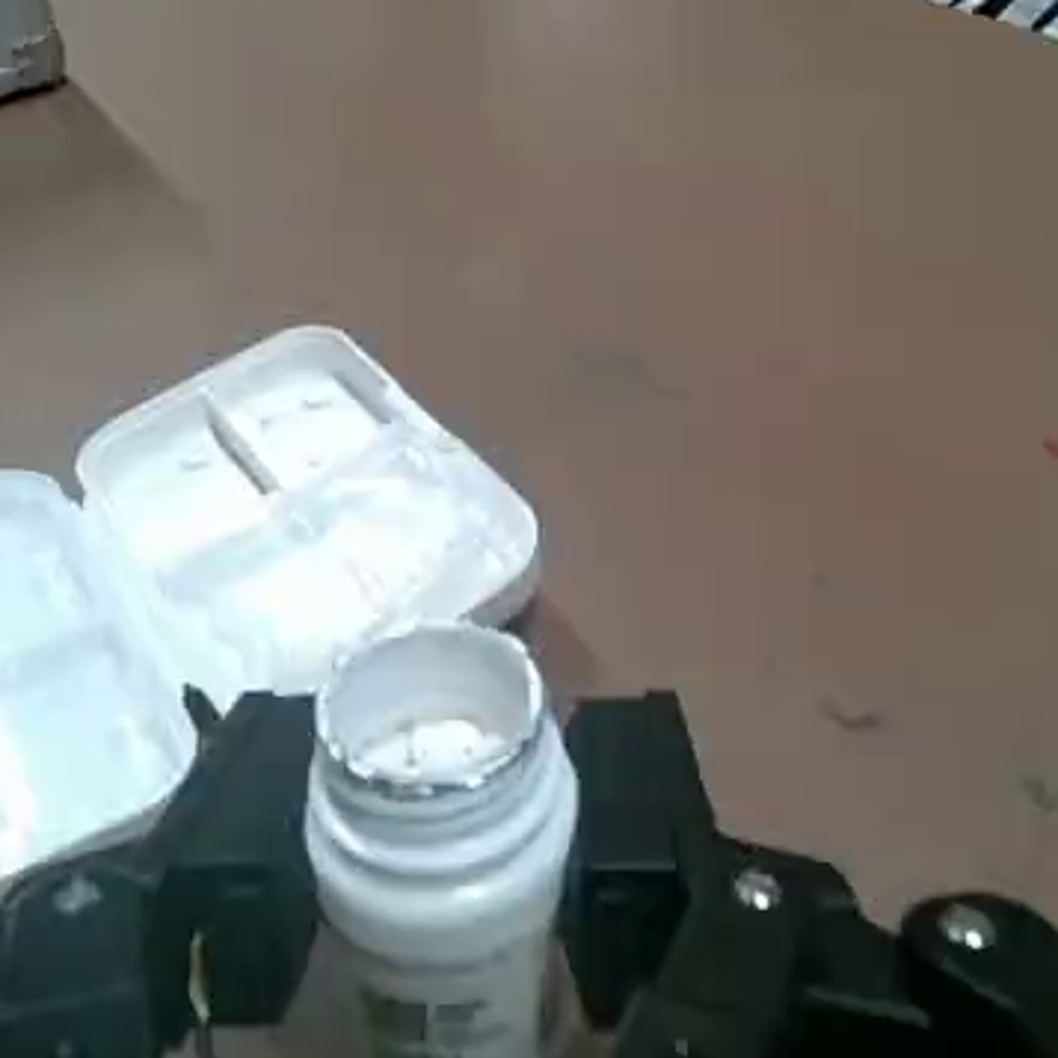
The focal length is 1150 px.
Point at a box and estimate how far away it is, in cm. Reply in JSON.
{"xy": [45, 614], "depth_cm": 24.0}
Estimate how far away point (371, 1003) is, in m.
0.120
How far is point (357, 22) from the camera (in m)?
0.536
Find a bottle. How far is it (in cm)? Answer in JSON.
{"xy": [434, 807], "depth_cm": 10.8}
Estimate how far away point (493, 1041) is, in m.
0.123
